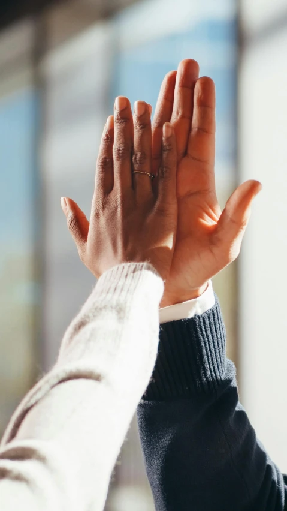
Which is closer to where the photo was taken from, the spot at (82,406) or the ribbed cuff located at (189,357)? spot at (82,406)
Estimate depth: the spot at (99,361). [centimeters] 43.0
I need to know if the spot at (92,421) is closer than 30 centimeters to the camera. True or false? false
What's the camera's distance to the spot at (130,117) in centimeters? 61.5
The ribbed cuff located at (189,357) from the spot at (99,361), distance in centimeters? 20.0
